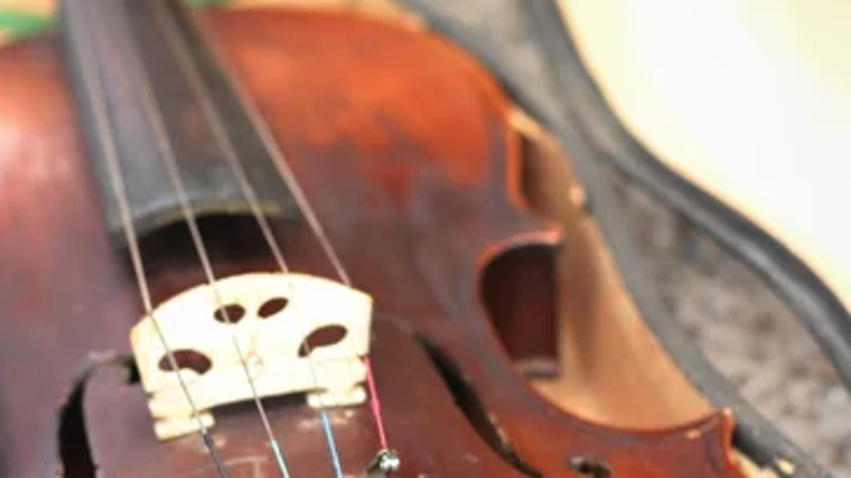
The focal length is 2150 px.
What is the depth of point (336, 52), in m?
0.681
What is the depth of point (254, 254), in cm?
56.9
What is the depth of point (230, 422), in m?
0.510
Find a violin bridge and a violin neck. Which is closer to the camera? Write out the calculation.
Violin bridge: at (252, 345), depth ≈ 51.5 cm
Violin neck: at (134, 41), depth ≈ 66.5 cm
Comparison: 51.5 < 66.5
Closer to the camera: violin bridge
